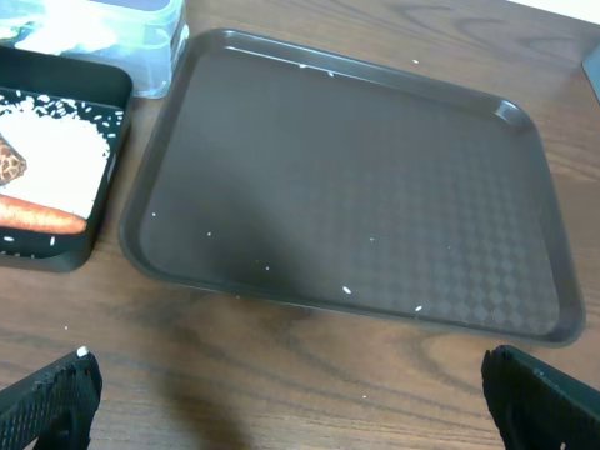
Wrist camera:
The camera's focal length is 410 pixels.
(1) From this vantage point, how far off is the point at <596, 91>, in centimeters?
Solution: 56 centimeters
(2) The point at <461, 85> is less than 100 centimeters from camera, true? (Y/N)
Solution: Y
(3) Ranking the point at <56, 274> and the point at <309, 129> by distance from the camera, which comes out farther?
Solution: the point at <309, 129>
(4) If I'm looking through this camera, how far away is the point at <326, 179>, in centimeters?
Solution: 39 centimeters
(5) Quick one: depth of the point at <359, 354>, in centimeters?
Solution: 32 centimeters
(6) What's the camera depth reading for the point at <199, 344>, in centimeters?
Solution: 30 centimeters
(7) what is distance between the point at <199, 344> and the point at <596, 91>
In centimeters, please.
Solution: 62 centimeters
